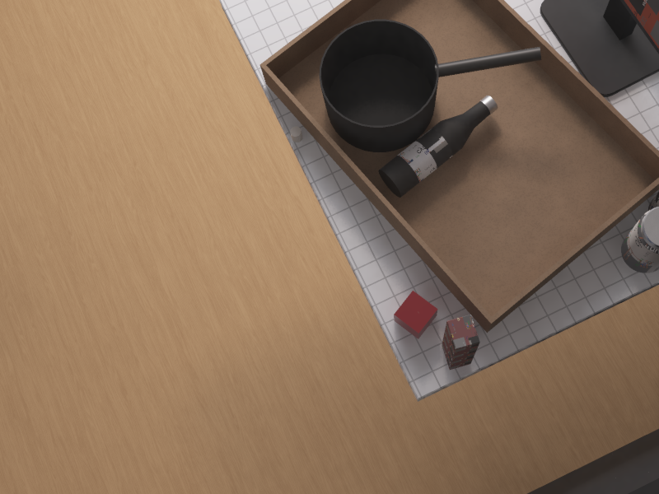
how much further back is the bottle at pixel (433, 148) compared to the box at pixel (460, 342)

23 centimeters.

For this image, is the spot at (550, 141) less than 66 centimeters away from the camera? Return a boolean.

False

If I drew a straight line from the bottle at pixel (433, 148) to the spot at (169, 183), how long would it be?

About 126 centimeters.

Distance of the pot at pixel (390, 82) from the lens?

Its depth is about 165 centimeters.

